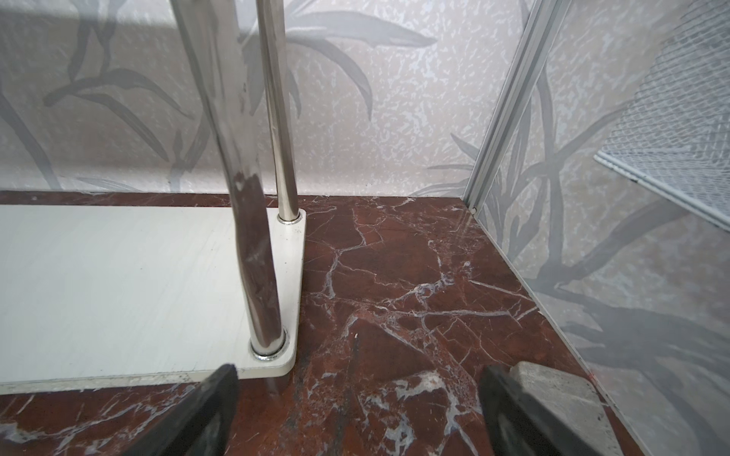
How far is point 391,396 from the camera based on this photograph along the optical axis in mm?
247

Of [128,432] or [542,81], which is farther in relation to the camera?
[542,81]

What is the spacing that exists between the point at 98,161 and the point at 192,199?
18.0 centimetres

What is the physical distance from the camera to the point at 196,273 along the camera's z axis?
0.25 m

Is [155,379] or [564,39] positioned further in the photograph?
[564,39]

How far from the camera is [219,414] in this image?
0.271 ft

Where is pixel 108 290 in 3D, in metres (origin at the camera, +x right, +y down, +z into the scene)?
(-0.224, 0.051, 0.231)

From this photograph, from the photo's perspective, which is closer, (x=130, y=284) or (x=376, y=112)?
(x=130, y=284)

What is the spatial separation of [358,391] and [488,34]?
0.51m

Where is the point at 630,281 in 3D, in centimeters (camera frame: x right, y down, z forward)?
(31.3, 5.4, 29.2)

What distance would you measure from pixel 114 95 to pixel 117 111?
2.3 cm

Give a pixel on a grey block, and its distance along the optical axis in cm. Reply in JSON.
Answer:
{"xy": [553, 391], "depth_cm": 22.8}

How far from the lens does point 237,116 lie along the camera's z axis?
0.11 meters

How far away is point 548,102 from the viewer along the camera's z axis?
0.40 m

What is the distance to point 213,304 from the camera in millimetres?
230

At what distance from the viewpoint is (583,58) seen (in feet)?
1.13

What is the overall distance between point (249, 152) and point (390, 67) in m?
0.38

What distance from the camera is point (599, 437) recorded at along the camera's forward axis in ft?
0.67
